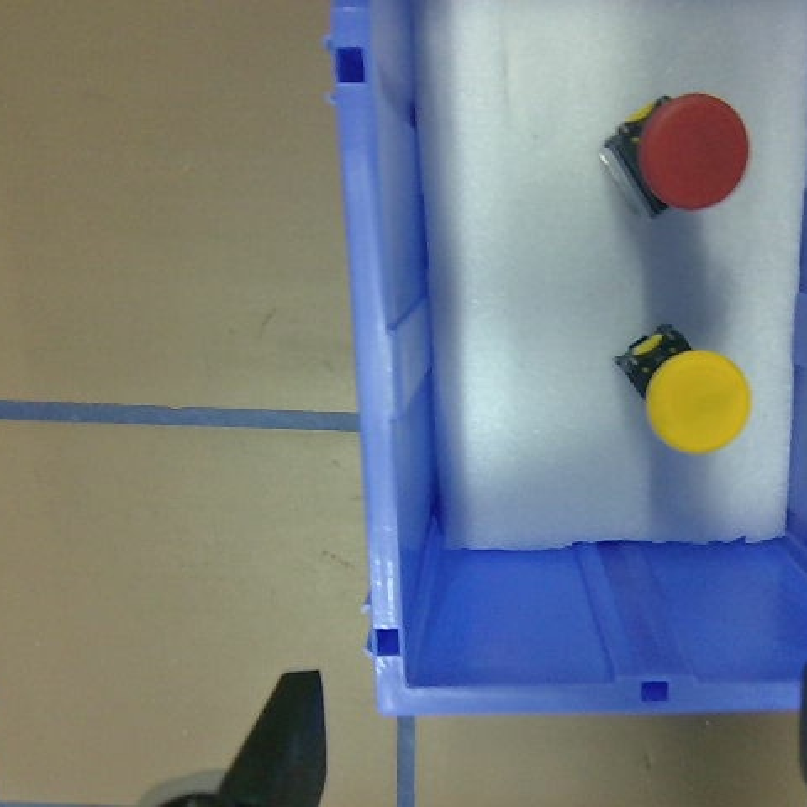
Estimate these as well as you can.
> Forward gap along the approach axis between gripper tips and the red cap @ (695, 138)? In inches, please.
Estimated 4.8 inches.
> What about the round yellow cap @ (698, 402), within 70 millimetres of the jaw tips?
Nope.
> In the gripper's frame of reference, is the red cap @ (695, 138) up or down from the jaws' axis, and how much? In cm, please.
Move the gripper 13.6 centimetres up.
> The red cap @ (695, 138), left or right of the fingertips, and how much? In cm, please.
5.4 centimetres to the right, roughly.
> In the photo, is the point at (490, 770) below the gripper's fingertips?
Yep.
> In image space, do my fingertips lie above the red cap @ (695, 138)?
Nope.
